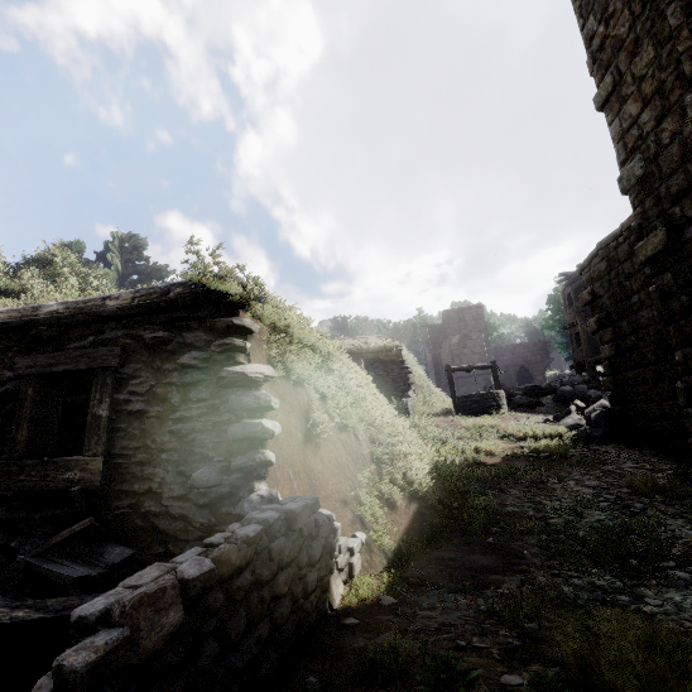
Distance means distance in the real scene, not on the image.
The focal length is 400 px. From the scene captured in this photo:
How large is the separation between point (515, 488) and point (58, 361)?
22.7 feet

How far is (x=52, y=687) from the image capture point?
4.44 feet

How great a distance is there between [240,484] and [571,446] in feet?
28.7

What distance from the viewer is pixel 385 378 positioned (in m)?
18.0

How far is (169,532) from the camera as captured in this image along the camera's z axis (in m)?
3.48

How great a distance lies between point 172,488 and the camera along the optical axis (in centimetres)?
359

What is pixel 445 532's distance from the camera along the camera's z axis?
500 cm

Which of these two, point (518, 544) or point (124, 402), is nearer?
point (124, 402)

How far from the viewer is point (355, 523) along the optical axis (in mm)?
4170

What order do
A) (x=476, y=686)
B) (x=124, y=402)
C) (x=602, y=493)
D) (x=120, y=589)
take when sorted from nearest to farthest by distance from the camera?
(x=120, y=589) → (x=476, y=686) → (x=124, y=402) → (x=602, y=493)

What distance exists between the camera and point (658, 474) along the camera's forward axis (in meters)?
7.43

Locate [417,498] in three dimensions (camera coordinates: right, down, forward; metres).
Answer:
(0.97, 2.06, 5.37)

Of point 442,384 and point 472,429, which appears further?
point 442,384

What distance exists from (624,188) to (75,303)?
853 centimetres

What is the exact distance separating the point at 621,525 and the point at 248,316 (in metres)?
5.49

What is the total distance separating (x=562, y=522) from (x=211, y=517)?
15.5 ft

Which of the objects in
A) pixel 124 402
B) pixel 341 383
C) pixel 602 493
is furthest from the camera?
pixel 602 493

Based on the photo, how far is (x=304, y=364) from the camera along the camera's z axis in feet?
16.0

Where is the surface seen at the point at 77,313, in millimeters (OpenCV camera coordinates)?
(-2845, -336, 4379)

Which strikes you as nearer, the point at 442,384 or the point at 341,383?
the point at 341,383

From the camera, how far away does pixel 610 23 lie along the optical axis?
6.86m

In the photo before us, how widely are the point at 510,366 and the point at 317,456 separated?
40.2 m

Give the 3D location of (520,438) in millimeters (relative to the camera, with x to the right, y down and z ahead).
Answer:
(4580, 2437, 10386)
